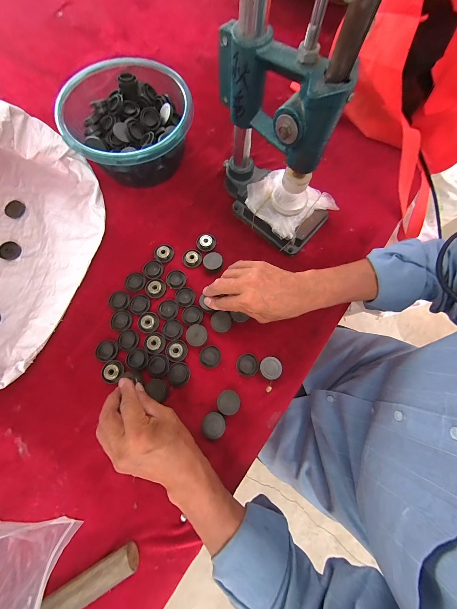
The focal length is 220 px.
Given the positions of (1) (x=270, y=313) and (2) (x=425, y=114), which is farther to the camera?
(2) (x=425, y=114)

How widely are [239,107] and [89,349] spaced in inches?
15.76

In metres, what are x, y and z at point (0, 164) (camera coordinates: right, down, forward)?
(-0.441, -0.272, 0.428)

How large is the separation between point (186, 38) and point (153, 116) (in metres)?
0.370

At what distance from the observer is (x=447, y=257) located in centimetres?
29.1

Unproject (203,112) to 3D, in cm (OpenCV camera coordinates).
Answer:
(-5.3, -40.4, 46.6)

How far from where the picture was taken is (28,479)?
0.303 meters

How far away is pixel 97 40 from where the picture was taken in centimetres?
51.0

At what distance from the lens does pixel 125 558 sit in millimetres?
261

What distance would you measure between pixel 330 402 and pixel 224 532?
0.261 meters

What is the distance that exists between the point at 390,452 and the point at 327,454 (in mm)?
157

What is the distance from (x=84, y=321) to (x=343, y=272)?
15.71 inches

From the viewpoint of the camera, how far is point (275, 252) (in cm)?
39.0

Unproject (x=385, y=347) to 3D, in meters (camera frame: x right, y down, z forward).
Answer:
(0.338, 0.093, 0.476)

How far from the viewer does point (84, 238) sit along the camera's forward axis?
37.7 cm

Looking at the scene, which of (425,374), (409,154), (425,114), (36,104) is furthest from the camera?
(36,104)

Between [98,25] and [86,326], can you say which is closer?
[86,326]

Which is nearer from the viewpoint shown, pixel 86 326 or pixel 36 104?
pixel 86 326

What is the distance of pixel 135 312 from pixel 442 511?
15.93 inches

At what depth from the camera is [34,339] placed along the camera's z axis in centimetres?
33.1

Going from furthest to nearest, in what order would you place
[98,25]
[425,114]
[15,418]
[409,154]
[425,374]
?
[98,25] → [425,114] → [409,154] → [15,418] → [425,374]

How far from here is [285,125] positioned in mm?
245

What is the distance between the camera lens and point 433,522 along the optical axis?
18.4 centimetres
